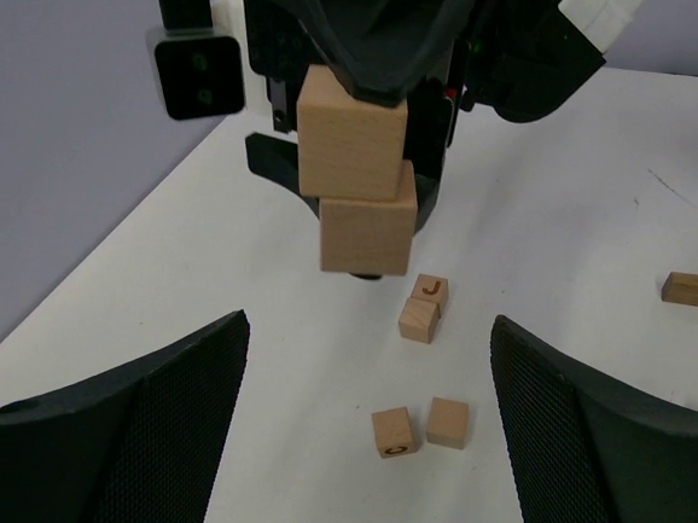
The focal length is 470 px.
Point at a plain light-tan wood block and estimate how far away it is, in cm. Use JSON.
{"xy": [350, 138], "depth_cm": 13.4}
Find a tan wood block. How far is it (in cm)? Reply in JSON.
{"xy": [449, 416], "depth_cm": 37.9}
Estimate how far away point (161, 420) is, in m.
0.095
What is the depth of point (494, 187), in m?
0.571
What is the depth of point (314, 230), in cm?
56.7
